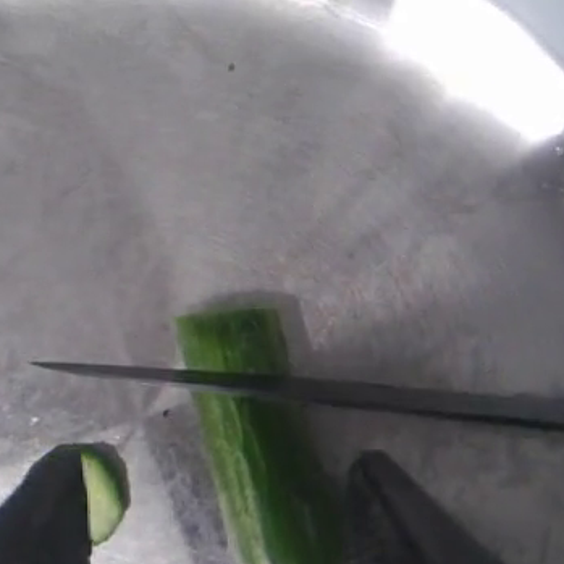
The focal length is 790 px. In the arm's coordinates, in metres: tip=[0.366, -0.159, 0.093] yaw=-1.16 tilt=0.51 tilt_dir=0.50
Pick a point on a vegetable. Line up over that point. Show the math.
Vegetable: at (262, 480)
Spot straight below the gripper: (227, 477)
Gap right in the image: about 0.009 m
Gap up in the image: about 0.000 m
Image right, in the arm's axes = (cos(yaw), sin(yaw)) = (cos(-1.16), sin(-1.16)) = (0.399, -0.917)
Image up, in the arm's axes = (-sin(yaw), cos(yaw)) = (0.917, 0.399)
Move = gap right * image right + gap up * image up = 0.009 * (0.399, -0.917) + 0.000 * (0.917, 0.399) = (0.004, -0.008) m
Goal = tip + move = (0.366, -0.159) + (0.004, -0.008) = (0.370, -0.167) m
Distance to move = sqrt(0.004^2 + (-0.008)^2) = 0.009 m
Lined up already (within 0.02 m)? 0.009 < 0.02, so yes
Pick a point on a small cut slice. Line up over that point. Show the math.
Small cut slice: at (105, 493)
Spot straight below the gripper: (227, 477)
Gap right in the image: about -0.028 m
Gap up in the image: about -0.004 m
Image right, in the arm's axes = (cos(yaw), sin(yaw)) = (cos(-1.16), sin(-1.16)) = (0.399, -0.917)
Image up, in the arm's axes = (-sin(yaw), cos(yaw)) = (0.917, 0.399)
Move = gap right * image right + gap up * image up = -0.028 * (0.399, -0.917) + (-0.004) * (0.917, 0.399) = (-0.015, 0.024) m
Goal = tip + move = (0.366, -0.159) + (-0.015, 0.024) = (0.351, -0.135) m
Distance to move = sqrt((-0.015)^2 + 0.024^2) = 0.028 m
Lined up already (within 0.02 m)? 0.028 >= 0.02, so no
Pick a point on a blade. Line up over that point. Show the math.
Blade: at (372, 399)
Spot straight below the gripper: (227, 477)
Gap right in the image: about 0.035 m
Gap up in the image: about 0.018 m
Image right, in the arm's axes = (cos(yaw), sin(yaw)) = (cos(-1.16), sin(-1.16)) = (0.399, -0.917)
Image up, in the arm's axes = (-sin(yaw), cos(yaw)) = (0.917, 0.399)
Move = gap right * image right + gap up * image up = 0.035 * (0.399, -0.917) + 0.018 * (0.917, 0.399) = (0.030, -0.025) m
Goal = tip + move = (0.366, -0.159) + (0.030, -0.025) = (0.396, -0.184) m
Distance to move = sqrt(0.030^2 + (-0.025)^2) = 0.039 m
Lined up already (within 0.02 m)? 0.039 >= 0.02, so no
